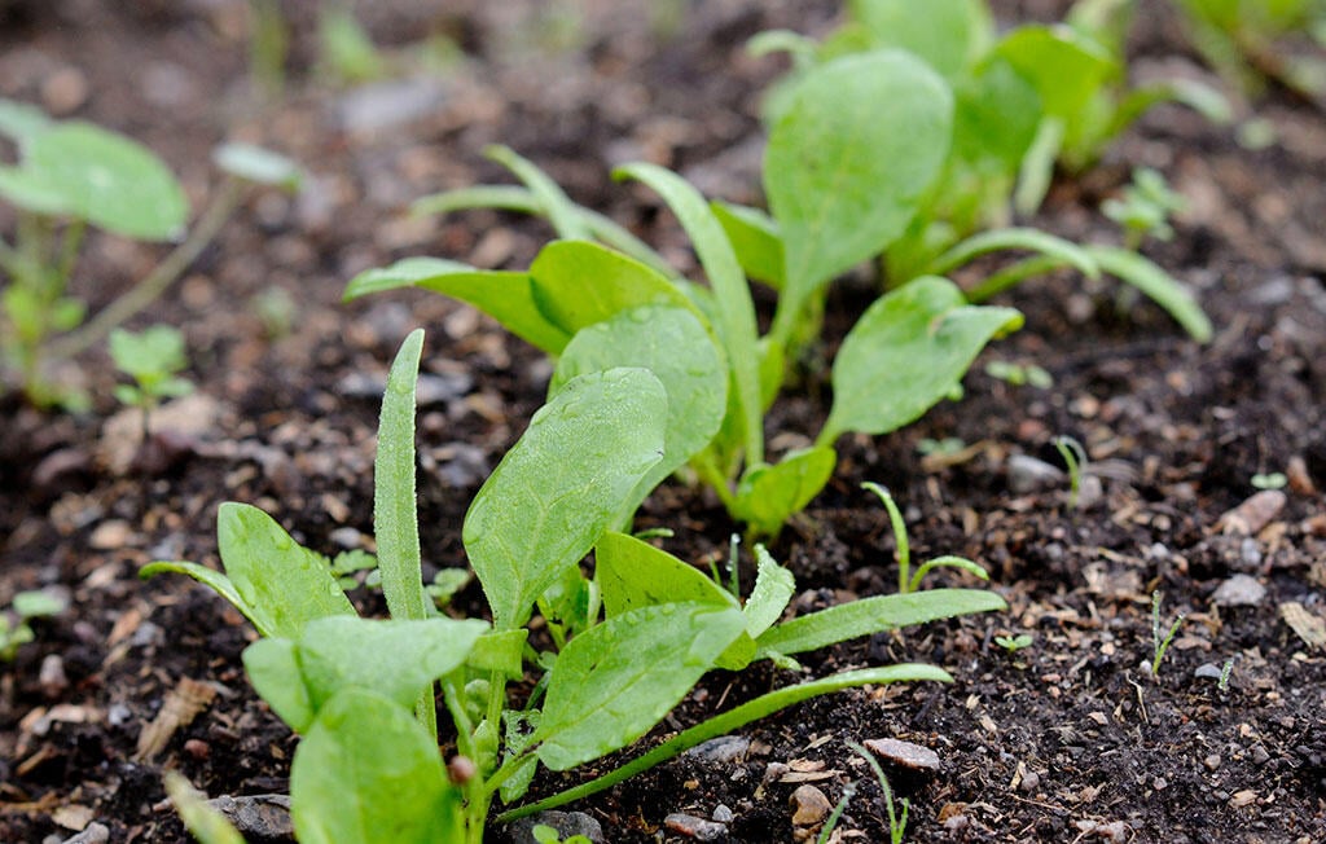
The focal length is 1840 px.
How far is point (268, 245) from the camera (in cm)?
36.8
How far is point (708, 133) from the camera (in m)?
0.370
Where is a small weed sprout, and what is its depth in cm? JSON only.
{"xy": [905, 548], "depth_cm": 24.2}
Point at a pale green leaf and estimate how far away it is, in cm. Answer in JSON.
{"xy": [721, 286], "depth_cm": 26.1}
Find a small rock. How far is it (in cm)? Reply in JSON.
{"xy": [390, 104], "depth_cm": 40.7}
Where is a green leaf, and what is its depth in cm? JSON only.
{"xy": [728, 726], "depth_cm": 22.0}
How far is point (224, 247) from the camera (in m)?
0.372
